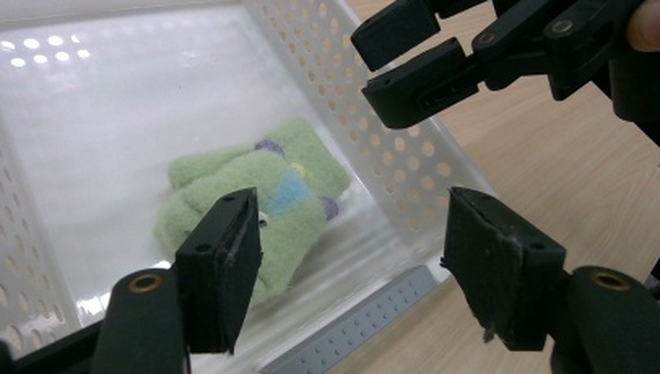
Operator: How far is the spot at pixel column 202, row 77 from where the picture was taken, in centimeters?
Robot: 26.6 cm.
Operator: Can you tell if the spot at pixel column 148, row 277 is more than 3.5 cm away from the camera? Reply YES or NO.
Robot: YES.
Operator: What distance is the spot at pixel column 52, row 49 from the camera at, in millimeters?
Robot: 235 mm.
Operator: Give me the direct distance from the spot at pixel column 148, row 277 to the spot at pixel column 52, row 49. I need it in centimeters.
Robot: 24.9 cm.
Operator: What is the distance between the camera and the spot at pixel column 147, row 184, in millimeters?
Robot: 215 mm.
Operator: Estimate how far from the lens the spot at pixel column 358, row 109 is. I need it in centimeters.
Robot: 24.4 cm.
